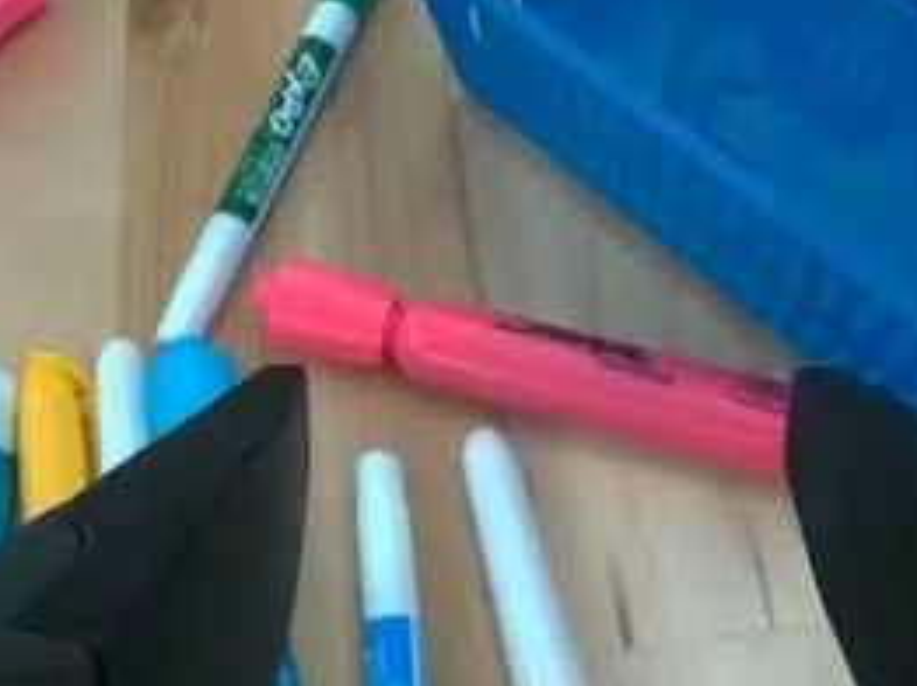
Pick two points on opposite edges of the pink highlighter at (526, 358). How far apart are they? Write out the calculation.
True size ~ 1.7 cm
Edge pixels: (513, 412), (536, 324)
Size in pixels = sqrt((536 - 513)**2 + (412 - 324)**2) = 91 px
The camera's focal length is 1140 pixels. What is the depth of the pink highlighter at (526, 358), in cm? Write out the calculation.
Depth = focal length * true size / size in pixels = 1140 * 1.7 / 91 = 21.3 cm
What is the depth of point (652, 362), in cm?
21.4
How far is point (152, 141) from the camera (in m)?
0.261
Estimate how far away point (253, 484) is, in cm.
8.4
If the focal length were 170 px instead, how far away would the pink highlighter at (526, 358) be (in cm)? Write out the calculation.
Depth = focal length * true size / size in pixels = 170 * 1.7 / 91 = 3.2 cm
